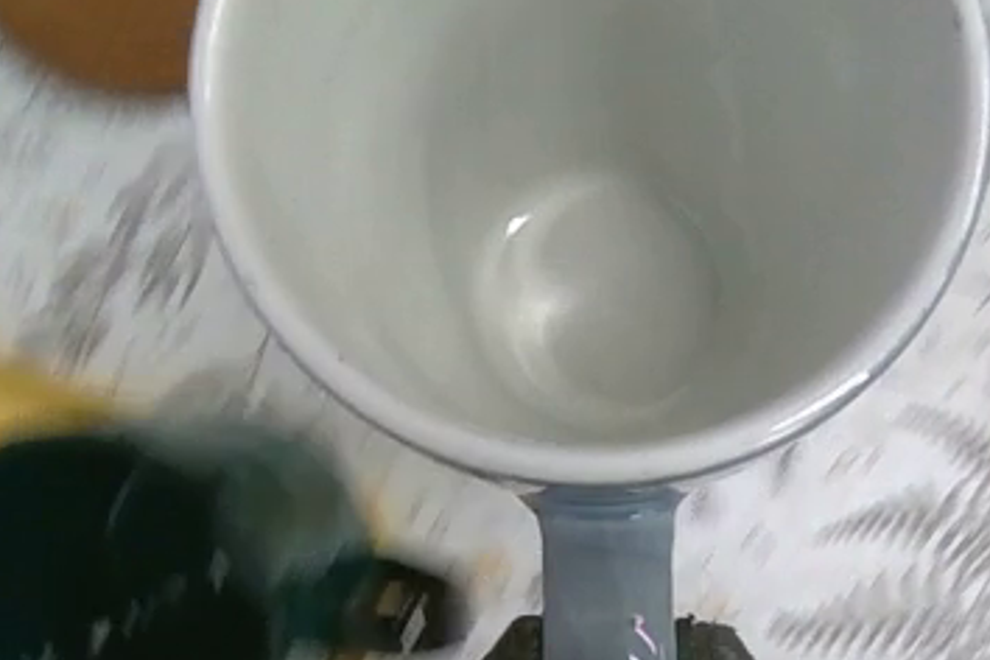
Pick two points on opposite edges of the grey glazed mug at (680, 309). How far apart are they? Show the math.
Actual size: about 5.7 cm
Endpoints: (255, 309), (932, 309)
Size in pixels = 932 - 255 = 677 px
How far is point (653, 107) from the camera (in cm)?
14.3
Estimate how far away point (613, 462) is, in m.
0.099
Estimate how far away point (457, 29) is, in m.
0.128
